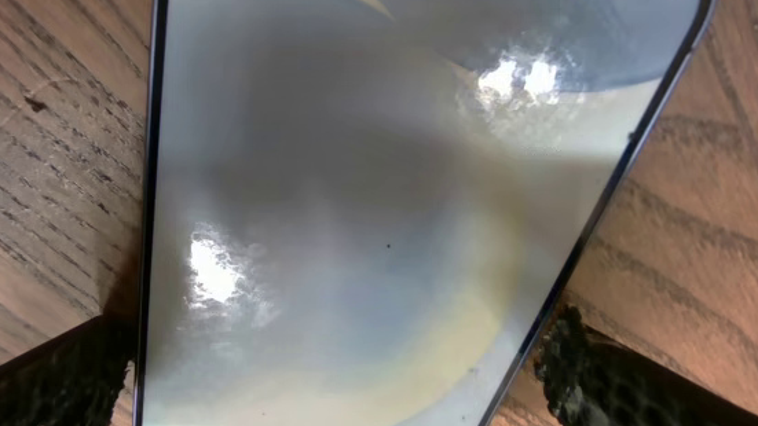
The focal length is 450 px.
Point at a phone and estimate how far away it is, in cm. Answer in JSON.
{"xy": [413, 81], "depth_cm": 7.5}
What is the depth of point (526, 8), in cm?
7.1
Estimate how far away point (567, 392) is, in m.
0.09
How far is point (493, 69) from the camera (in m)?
0.07
